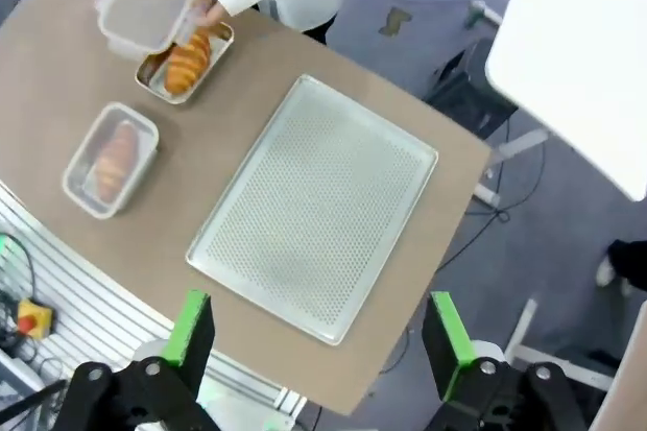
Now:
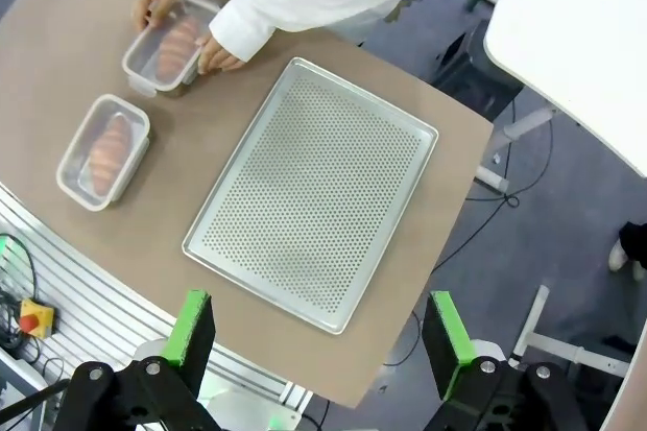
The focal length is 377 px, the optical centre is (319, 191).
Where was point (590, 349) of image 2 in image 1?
[575, 362]
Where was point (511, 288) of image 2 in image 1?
[499, 301]
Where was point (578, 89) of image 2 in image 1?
[574, 113]
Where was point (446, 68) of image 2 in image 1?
[443, 84]
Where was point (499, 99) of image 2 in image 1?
[494, 117]
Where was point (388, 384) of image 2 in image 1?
[376, 391]
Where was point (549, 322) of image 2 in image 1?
[536, 335]
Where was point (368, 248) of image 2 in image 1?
[367, 263]
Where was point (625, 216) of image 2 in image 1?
[613, 234]
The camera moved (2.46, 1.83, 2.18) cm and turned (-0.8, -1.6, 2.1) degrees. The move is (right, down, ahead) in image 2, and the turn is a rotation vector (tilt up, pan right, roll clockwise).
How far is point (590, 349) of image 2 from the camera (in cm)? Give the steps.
Match in image 1: (575, 362)
Lens distortion: too large to triangulate
Depth by eye ≈ 147.4 cm
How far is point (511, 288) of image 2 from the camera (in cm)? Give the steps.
Match in image 1: (499, 301)
Lens distortion: too large to triangulate
Depth by eye ≈ 155.6 cm
